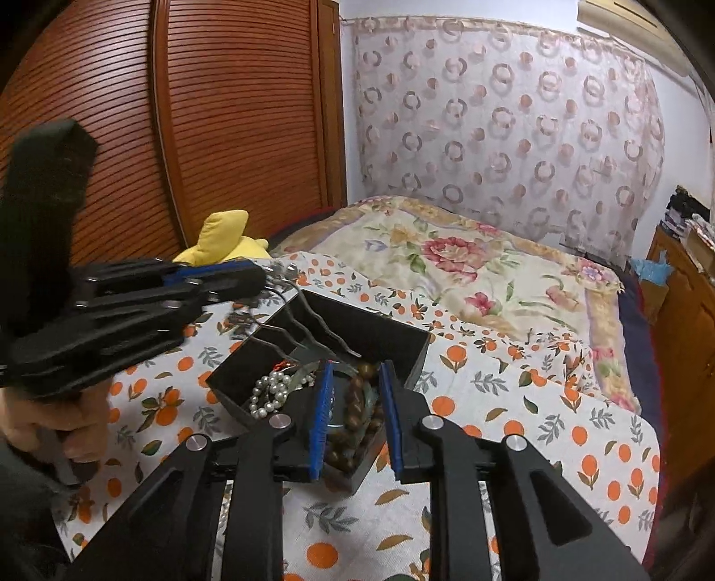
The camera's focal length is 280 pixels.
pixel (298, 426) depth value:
8.1 centimetres
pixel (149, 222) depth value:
64.2 centimetres
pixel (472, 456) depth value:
6.2 centimetres
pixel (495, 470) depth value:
6.3 centimetres
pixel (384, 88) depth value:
158.1 centimetres
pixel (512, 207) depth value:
162.4 centimetres
